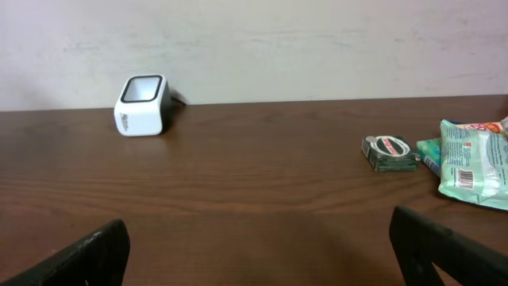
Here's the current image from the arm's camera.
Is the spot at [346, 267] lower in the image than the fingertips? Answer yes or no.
yes

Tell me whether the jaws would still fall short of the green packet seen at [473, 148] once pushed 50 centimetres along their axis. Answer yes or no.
no

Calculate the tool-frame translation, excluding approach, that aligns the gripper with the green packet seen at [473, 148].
right: 28.2 centimetres; down: 7.1 centimetres

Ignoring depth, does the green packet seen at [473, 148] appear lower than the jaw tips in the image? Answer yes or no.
no

